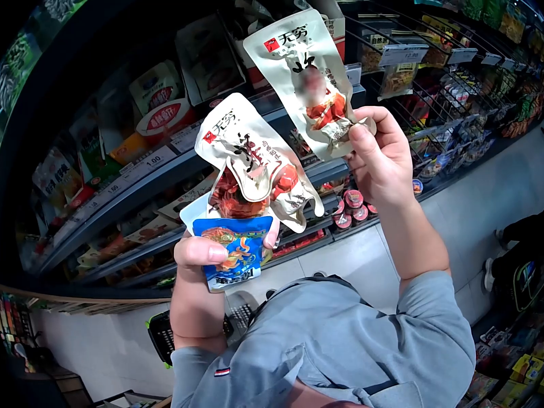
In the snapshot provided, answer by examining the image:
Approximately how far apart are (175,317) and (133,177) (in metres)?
0.235

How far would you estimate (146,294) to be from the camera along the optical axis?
1.101m

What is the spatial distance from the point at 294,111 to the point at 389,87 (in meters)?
0.489

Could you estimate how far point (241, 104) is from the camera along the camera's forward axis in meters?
0.198

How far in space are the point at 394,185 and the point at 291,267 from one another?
1.270 metres

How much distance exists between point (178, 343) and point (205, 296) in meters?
0.134

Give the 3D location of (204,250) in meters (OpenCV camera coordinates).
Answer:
(-0.058, 0.039, 0.168)

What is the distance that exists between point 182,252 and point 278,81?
179 mm

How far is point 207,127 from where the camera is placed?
8.00 inches

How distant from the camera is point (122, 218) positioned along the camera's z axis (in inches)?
17.27

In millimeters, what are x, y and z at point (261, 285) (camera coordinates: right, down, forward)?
(-79, 586, 1427)

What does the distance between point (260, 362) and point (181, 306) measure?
0.142 metres

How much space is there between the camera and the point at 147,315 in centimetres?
126.9

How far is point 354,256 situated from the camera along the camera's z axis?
124.1cm

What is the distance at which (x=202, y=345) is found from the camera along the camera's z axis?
10.72 inches

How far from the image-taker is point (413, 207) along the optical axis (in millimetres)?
215

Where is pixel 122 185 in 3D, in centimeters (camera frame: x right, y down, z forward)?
(-24.8, -3.0, 28.0)

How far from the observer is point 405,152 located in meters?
0.188
